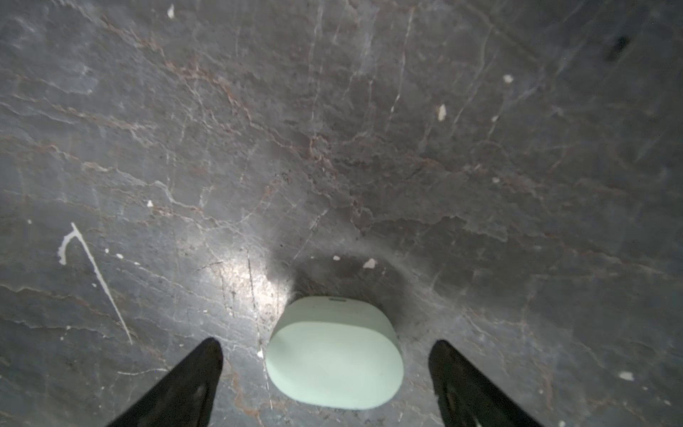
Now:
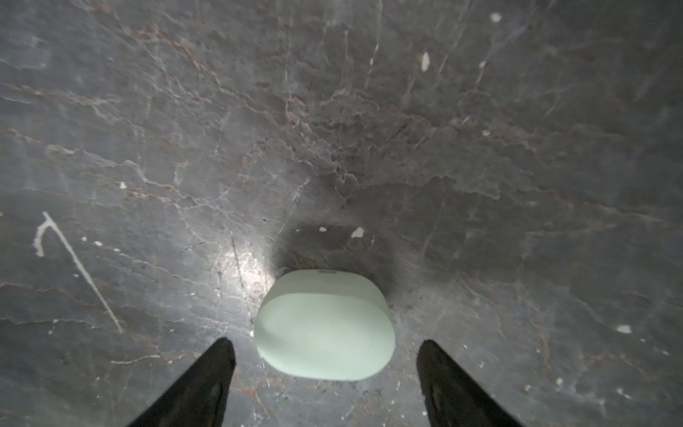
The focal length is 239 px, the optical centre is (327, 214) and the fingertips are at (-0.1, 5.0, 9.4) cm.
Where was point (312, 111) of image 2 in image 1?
[335, 149]
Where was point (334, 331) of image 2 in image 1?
[343, 358]
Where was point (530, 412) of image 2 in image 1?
out of view
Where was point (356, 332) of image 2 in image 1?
[365, 361]
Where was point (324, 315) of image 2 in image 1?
[334, 342]
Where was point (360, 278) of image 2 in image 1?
[369, 307]
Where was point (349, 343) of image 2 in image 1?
[357, 372]
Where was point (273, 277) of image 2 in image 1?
[285, 300]
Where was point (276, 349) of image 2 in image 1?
[285, 373]
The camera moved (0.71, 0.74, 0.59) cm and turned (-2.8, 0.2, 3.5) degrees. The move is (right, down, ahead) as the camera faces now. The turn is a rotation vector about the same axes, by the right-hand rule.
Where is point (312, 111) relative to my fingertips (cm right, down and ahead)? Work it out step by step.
Same point in image 1: (335, 149)
Lens distortion: small, but non-square pixels can throw off triangulation
Depth by eye ~ 9.9 cm
Right of the camera ~ -0.6 cm
Down from the camera ~ -4.0 cm
Offset = (right, down, depth) - fingertips = (-0.6, -4.0, 9.9) - (-0.1, 5.0, 9.4) = (-0.5, -9.0, 0.5) cm
If I closed now, would that point be between the fingertips? no
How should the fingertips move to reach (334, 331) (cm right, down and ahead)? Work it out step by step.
Same point in image 1: (343, 358)
Lens distortion: small
Without the rotation = (343, 358) rotated by (2.8, -0.2, -3.5) degrees = (350, 341)
Parallax in x = 350 - 334 = 16 px
Pixels from centre = 350 - 327 = 23 px
Depth = (focal length * move right - pixels from centre * move ahead) / parallax = (239 * 0.71 - 23 * 0.59) / 16 = (169.69 - 13.57) / 16 = 156.12 / 16 = 9.8 cm
Right of the camera ~ 0.3 cm
Down from the camera ~ 4.5 cm
Offset = (right, down, depth) - fingertips = (0.3, 4.5, 9.8) - (-0.1, 5.0, 9.4) = (0.4, -0.5, 0.4) cm
If I closed now, would that point be between the fingertips? maybe
